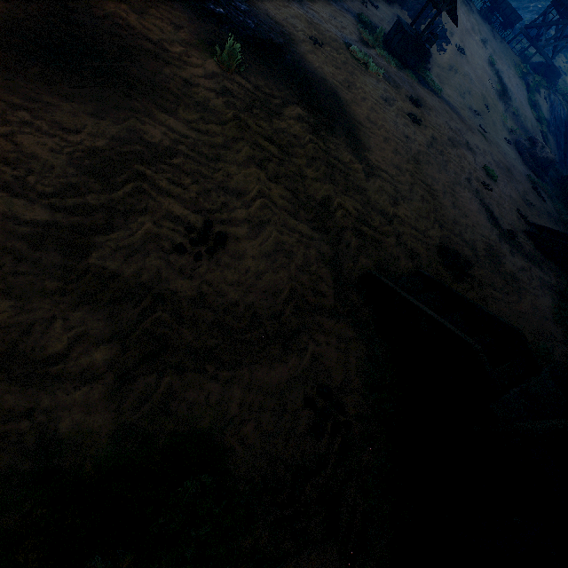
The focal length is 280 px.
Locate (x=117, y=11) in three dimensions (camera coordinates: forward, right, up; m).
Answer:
(3.84, -2.25, 3.68)

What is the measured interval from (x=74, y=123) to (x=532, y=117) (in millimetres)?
29719

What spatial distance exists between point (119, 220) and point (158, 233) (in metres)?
0.34

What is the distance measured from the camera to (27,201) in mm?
2246

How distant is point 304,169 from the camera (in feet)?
14.4

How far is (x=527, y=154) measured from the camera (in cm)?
1583

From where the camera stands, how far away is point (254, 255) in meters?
3.13

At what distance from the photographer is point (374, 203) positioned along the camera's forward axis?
5035 millimetres

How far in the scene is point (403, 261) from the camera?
4598mm

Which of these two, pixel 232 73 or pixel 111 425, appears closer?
pixel 111 425

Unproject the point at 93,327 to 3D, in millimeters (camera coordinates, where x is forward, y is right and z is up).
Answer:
(2088, -1400, -316)

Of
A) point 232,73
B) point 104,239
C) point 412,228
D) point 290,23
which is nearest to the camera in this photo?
point 104,239

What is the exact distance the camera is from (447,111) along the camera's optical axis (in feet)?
36.9

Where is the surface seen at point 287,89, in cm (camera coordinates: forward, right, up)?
(534, 8, 367)

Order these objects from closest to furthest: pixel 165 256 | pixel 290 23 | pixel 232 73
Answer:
pixel 165 256 < pixel 232 73 < pixel 290 23

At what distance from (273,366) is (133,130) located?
2928mm

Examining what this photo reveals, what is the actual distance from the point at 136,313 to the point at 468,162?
35.6ft

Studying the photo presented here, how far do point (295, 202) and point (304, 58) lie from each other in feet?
15.6

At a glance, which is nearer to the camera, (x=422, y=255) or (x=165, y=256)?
(x=165, y=256)

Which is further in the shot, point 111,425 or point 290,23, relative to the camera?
point 290,23

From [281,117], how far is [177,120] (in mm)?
1913

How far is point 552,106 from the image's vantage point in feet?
79.4

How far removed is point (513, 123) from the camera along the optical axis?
17.8 m
